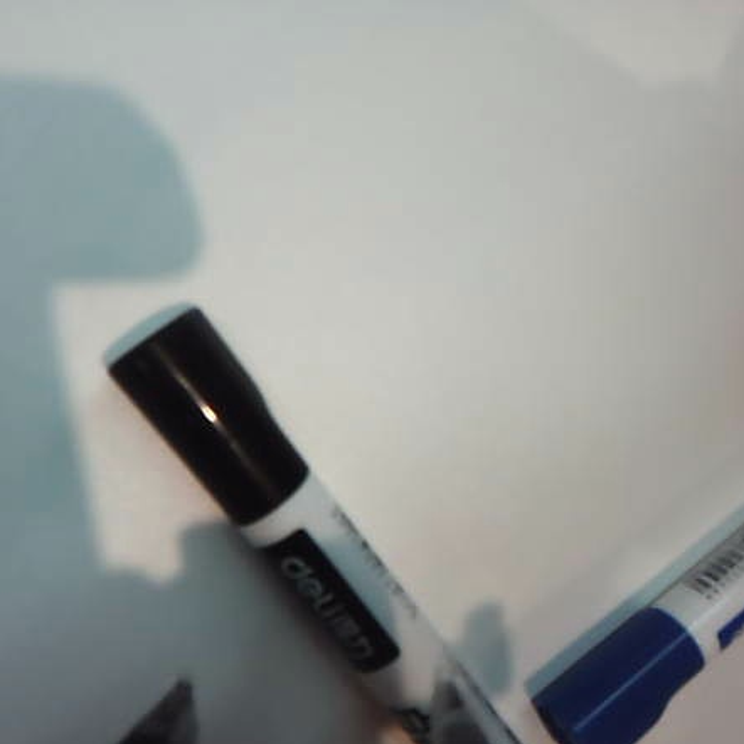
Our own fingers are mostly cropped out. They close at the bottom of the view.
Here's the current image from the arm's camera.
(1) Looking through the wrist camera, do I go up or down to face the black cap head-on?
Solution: Up
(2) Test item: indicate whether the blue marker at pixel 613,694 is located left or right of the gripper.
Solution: Right
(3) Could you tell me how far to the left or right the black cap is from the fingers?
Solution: 2.1 cm to the left
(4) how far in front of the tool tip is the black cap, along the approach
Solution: 3.3 cm
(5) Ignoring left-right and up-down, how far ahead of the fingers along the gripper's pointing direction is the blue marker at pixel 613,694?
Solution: 3.4 cm
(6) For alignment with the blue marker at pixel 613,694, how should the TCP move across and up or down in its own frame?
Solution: 5.0 cm to the right, 3.6 cm down
